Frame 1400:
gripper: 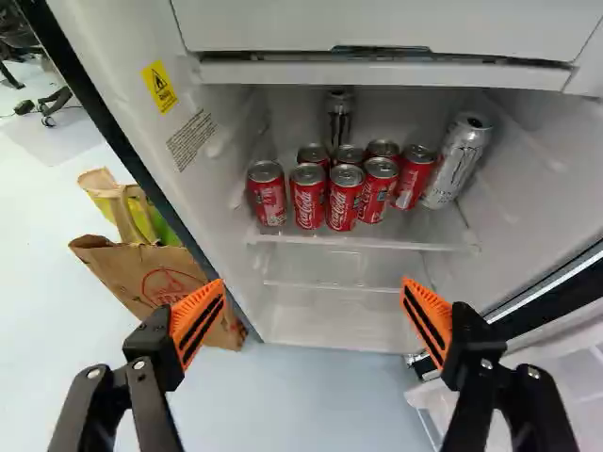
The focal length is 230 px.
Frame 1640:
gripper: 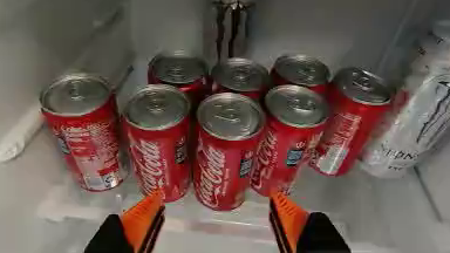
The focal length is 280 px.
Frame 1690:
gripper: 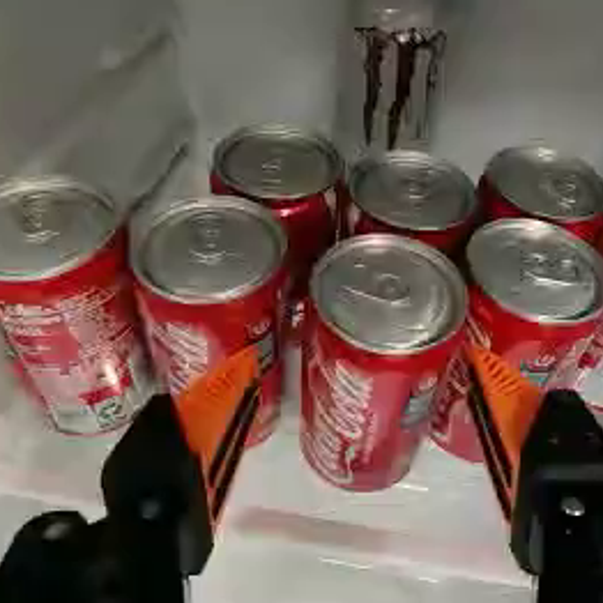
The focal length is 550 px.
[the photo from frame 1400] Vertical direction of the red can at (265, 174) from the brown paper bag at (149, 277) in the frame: up
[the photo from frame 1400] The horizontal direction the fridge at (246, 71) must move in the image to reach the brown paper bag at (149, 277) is left.
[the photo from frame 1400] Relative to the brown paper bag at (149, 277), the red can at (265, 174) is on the right in the image.
